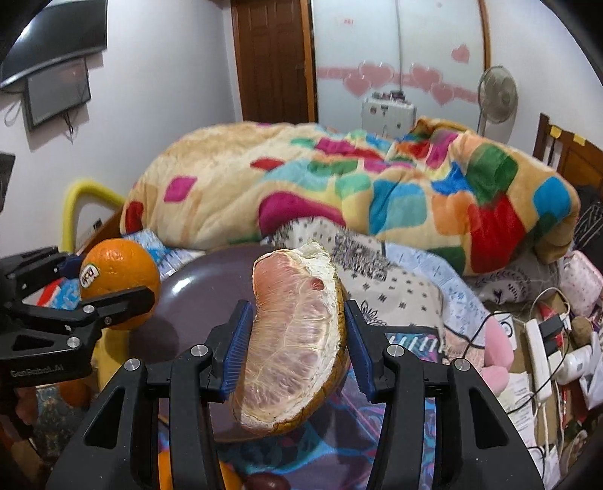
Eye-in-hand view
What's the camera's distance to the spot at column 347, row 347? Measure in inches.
About 4 in.
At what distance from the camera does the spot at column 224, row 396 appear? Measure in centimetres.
About 6 cm.
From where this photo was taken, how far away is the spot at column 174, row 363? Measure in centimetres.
About 7 cm.
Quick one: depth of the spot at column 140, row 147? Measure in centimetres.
About 121 cm.
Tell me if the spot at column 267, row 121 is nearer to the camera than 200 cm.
No.
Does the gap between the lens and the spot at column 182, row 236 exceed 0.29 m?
Yes.
